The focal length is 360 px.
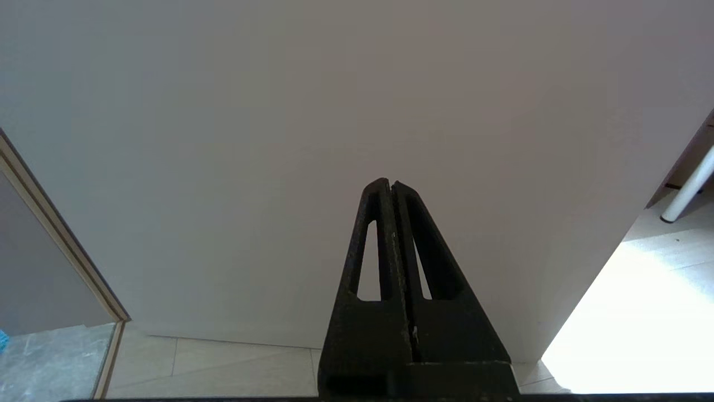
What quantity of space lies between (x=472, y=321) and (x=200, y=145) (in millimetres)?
504

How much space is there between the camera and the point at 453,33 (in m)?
0.390

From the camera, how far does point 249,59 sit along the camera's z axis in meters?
0.426

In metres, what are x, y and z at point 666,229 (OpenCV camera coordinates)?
(1.012, 0.084, 1.178)

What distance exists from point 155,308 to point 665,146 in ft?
3.064

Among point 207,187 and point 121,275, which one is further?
point 121,275

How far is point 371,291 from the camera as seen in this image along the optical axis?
65.4cm

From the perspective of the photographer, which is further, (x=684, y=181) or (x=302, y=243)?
(x=684, y=181)

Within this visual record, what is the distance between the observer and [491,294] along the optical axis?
0.663 m

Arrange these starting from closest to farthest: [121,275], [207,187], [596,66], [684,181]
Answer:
[596,66], [207,187], [121,275], [684,181]

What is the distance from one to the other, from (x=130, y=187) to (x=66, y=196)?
0.126m

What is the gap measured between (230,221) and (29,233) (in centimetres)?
39.7

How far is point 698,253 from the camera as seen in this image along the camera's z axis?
1102mm

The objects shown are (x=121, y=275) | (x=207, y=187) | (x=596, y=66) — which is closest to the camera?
(x=596, y=66)

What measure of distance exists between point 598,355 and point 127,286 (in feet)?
3.540

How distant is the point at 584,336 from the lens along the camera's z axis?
908mm

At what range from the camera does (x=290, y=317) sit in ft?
2.507

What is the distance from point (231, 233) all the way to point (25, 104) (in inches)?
12.76

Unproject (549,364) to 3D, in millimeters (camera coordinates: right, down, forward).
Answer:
(455, 381, 852)

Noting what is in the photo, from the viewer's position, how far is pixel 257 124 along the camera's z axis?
1.573ft

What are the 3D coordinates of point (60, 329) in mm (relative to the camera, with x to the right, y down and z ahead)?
(-703, 298, 858)

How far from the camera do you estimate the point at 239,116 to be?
1.556 feet

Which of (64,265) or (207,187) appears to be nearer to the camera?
(207,187)
